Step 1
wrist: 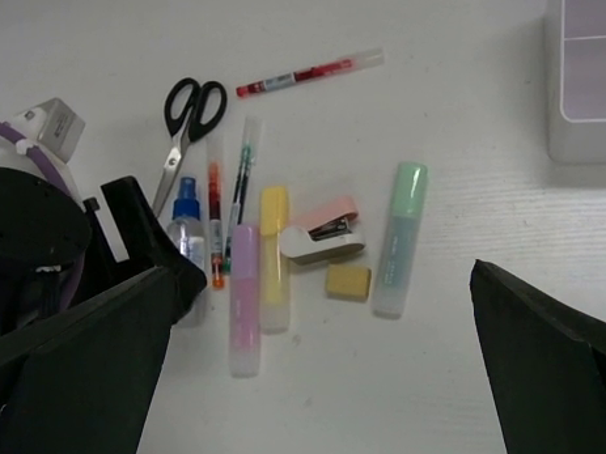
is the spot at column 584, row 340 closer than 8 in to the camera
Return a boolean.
True
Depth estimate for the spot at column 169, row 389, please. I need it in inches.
16.8
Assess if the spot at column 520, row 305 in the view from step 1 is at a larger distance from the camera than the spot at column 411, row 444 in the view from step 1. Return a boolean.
False
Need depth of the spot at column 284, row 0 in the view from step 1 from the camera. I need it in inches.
20.0
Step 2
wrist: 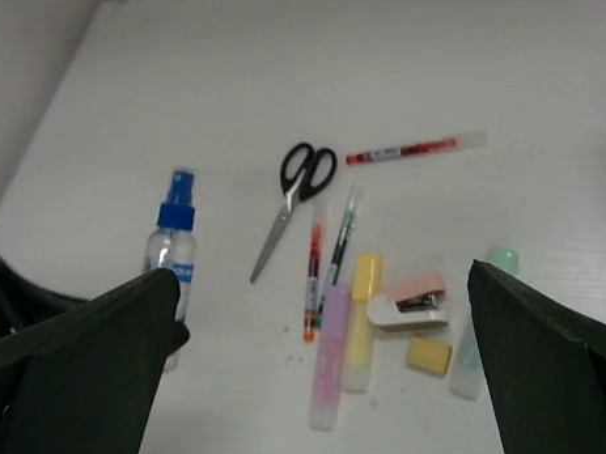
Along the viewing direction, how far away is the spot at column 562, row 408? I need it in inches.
3.3
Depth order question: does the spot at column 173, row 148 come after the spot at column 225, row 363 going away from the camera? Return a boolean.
True
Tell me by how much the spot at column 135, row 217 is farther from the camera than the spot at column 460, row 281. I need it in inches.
8.3
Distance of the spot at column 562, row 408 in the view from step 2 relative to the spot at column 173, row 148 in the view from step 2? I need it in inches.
24.4
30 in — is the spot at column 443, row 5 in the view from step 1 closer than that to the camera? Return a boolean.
True
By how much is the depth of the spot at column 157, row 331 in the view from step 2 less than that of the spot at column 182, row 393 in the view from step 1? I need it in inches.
11.2
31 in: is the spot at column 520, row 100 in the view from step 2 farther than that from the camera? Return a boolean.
False
